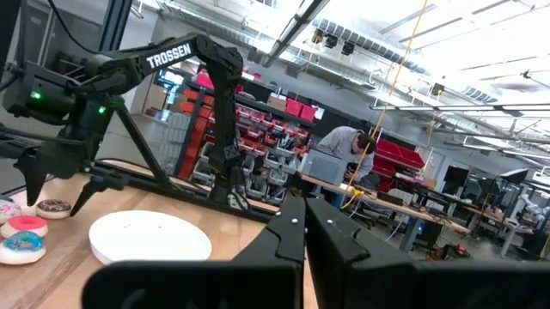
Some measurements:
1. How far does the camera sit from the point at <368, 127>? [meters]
4.70
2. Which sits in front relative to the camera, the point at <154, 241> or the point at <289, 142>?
point at <154, 241>
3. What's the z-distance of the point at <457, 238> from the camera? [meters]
3.76
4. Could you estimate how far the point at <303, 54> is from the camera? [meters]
4.63
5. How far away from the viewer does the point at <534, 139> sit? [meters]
4.39
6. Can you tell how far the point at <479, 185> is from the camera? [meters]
4.31
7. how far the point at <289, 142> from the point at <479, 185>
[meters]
3.71
